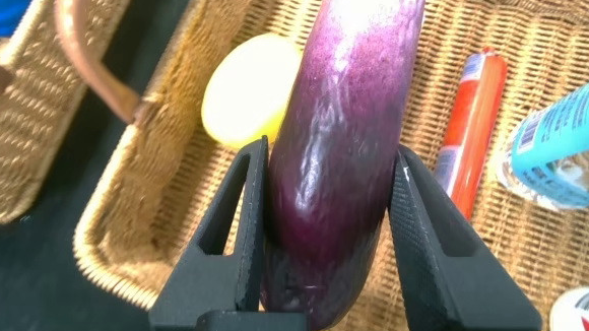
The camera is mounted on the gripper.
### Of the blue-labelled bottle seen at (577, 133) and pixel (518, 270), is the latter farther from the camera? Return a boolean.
true

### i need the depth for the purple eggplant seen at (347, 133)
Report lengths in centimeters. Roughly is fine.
roughly 10 centimeters

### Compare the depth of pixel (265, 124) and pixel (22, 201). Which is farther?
pixel (22, 201)

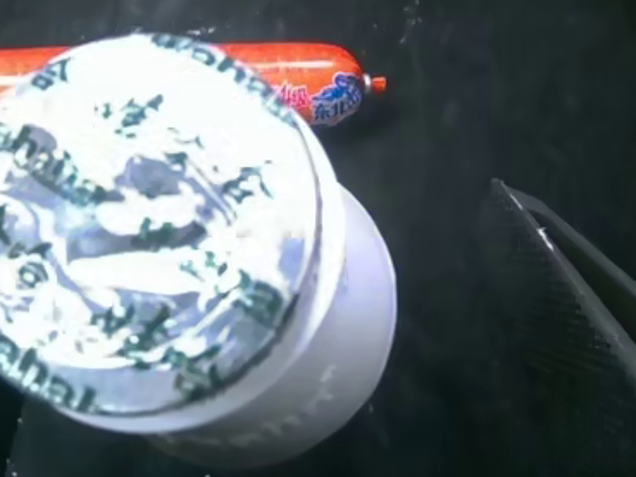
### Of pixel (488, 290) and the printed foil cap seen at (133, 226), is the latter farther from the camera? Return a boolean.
false

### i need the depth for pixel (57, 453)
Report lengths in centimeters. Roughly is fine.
roughly 17 centimeters

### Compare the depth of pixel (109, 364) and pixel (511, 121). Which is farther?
pixel (511, 121)

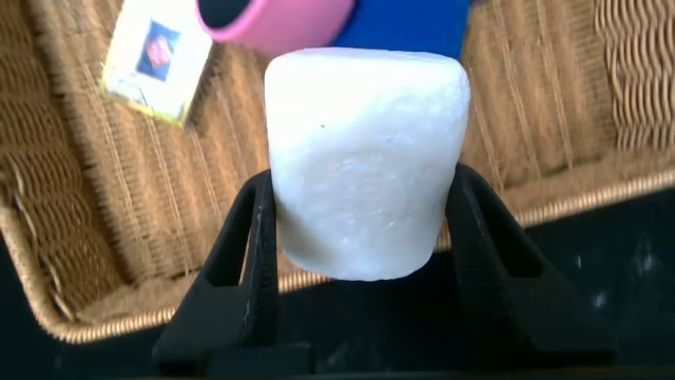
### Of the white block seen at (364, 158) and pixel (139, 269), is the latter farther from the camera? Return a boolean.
true

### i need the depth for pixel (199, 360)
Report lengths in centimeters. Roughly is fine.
roughly 6 centimeters

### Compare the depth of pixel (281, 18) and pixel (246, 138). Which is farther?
pixel (246, 138)

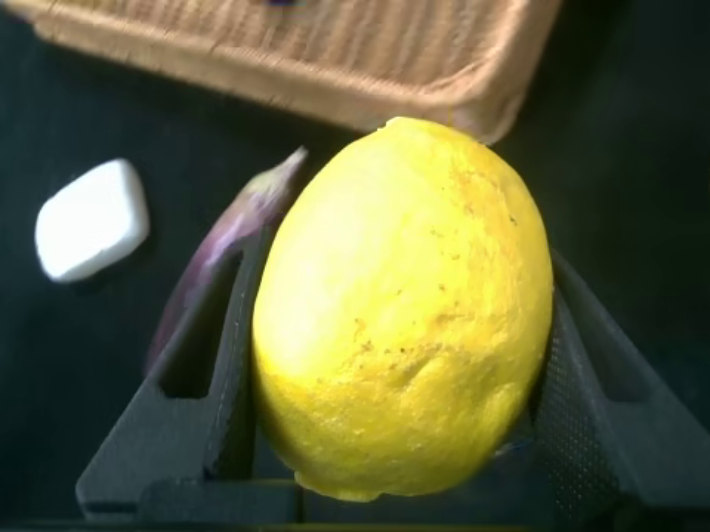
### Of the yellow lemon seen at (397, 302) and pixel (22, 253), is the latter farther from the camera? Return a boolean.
true

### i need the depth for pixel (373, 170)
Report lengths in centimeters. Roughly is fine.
roughly 10 centimeters

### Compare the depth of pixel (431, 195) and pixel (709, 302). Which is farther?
pixel (709, 302)

